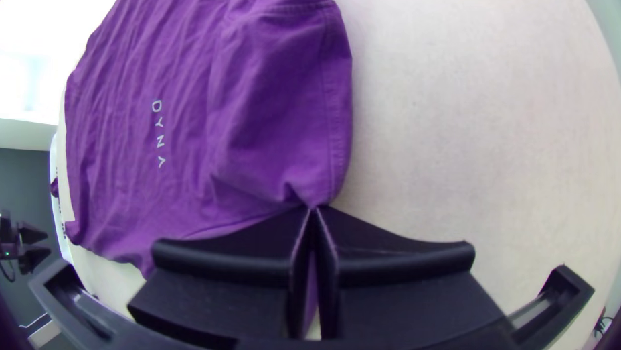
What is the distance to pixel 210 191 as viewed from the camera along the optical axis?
0.469 feet

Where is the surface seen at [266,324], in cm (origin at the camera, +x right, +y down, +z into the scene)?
(-0.7, 2.5, 3.2)

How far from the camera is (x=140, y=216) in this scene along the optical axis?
0.179m

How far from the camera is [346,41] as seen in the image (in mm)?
107

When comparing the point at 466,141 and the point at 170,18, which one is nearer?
the point at 466,141

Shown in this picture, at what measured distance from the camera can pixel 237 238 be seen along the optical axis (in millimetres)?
56

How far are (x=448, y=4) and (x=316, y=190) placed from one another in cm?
14.2

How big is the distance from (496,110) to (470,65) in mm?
31

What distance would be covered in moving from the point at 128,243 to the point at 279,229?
0.771 ft

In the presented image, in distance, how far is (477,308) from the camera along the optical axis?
0.096ft

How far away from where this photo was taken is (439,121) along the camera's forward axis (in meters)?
0.107

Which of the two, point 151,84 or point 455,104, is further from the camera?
point 151,84

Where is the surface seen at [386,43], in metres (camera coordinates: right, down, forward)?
(0.044, -0.075, 0.112)

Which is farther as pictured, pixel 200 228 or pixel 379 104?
pixel 200 228

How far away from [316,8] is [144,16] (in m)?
0.216

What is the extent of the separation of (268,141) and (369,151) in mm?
54

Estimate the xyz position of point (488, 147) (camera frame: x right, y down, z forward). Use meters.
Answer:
(0.099, -0.012, 0.099)

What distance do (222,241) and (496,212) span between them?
0.136 metres

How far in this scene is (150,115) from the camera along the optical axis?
16.2 centimetres

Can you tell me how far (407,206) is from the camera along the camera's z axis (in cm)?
11.6

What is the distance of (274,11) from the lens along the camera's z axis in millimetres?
100
